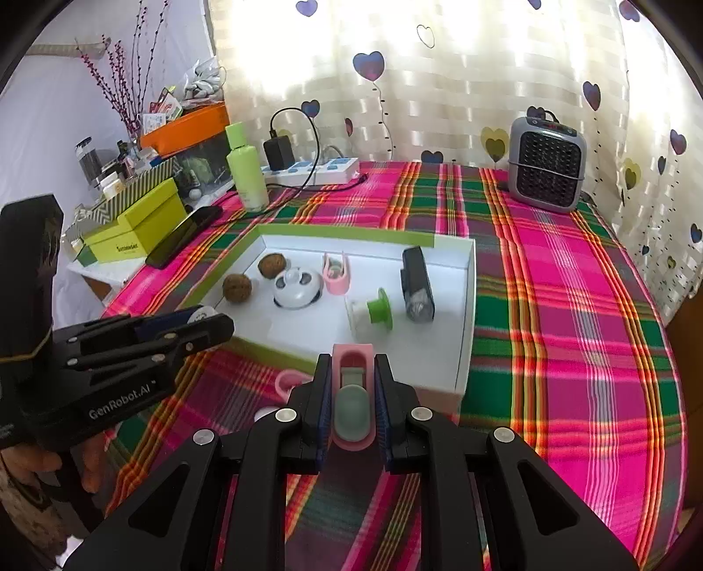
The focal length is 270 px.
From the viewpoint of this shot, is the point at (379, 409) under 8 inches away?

yes

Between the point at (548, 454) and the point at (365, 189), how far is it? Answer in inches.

16.2 inches

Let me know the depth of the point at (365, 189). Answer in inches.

16.1 inches

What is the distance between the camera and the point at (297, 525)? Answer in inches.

4.5 inches

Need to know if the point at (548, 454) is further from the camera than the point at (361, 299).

no

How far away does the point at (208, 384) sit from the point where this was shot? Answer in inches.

7.7 inches

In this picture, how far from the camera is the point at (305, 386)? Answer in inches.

3.8 inches

